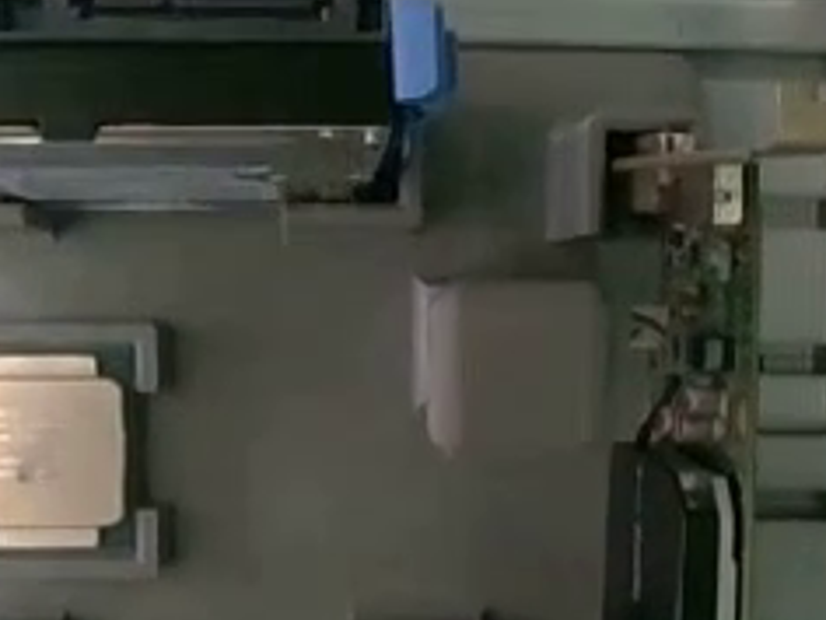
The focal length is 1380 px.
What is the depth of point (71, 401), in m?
0.348
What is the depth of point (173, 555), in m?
0.364
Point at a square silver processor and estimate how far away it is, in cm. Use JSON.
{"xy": [36, 418], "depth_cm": 34.8}
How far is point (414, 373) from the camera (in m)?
0.365
